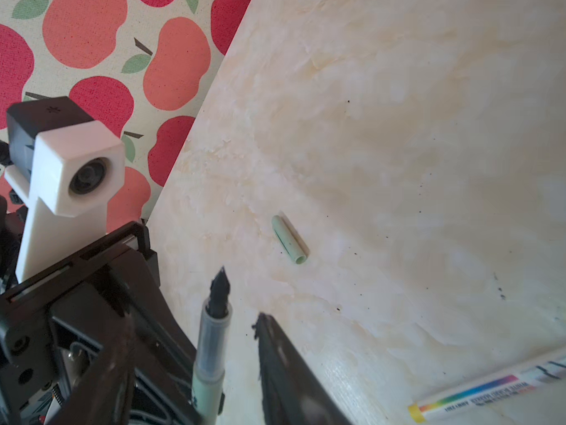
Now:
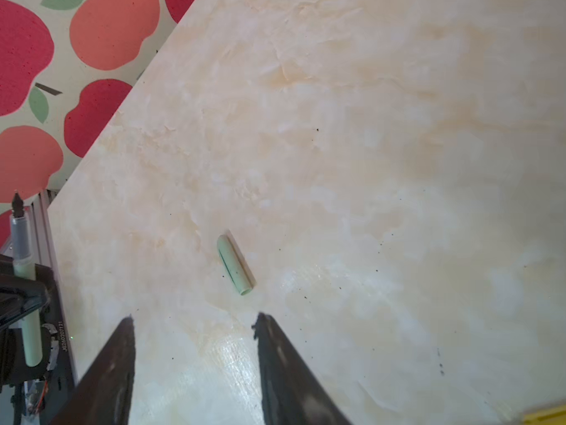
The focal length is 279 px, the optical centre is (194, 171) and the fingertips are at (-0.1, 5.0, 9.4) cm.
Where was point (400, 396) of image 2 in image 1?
[462, 330]
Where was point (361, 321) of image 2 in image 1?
[411, 263]
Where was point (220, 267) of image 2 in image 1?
[277, 245]
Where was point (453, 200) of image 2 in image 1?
[487, 124]
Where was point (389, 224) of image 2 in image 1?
[426, 166]
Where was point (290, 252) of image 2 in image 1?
[337, 216]
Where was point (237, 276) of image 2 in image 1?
[292, 249]
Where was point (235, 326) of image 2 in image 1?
[295, 294]
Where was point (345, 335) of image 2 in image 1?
[398, 280]
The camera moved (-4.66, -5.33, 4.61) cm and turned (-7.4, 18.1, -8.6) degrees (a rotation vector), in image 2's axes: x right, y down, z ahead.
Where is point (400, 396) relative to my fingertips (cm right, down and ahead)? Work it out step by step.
Match in image 1: (462, 330)
Lens distortion: small
Corrected for the turn = (462, 330) rotated by (7.4, -18.1, 8.6) degrees = (303, 284)
Shift in y = 284 - 396 = -112 px
Pixels from centre = 284 - 171 = 113 px
Depth = (focal length * move down - pixels from centre * move ahead) / shift = (279 * (-5.33) - 113 * 4.61) / (-112) = (-1487.07 - 520.93) / (-112) = -2008 / (-112) = 17.9 cm
Right of the camera: about 13.2 cm
Down from the camera: about 13.6 cm
Offset = (right, down, depth) - fingertips = (13.2, 13.6, 17.9) - (-0.1, 5.0, 9.4) = (13.3, 8.6, 8.5) cm
Is that point where the fingertips would close? no
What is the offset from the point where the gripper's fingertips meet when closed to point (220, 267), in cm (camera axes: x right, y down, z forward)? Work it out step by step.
Match in image 1: (277, 245)
Lens distortion: small
Corrected for the turn = (277, 245) rotated by (7.4, -18.1, 8.6) degrees = (177, 210)
Shift in y = 210 - 267 = -57 px
Pixels from centre = 210 - 171 = 39 px
Depth = (focal length * move down - pixels from centre * move ahead) / shift = (279 * (-5.33) - 39 * 4.61) / (-57) = (-1487.07 - 179.79) / (-57) = -1666.86 / (-57) = 29.2 cm
Right of the camera: about 2.6 cm
Down from the camera: about 9.5 cm
Offset = (right, down, depth) - fingertips = (2.6, 9.5, 29.2) - (-0.1, 5.0, 9.4) = (2.7, 4.5, 19.8) cm
Is that point where the fingertips would close? no
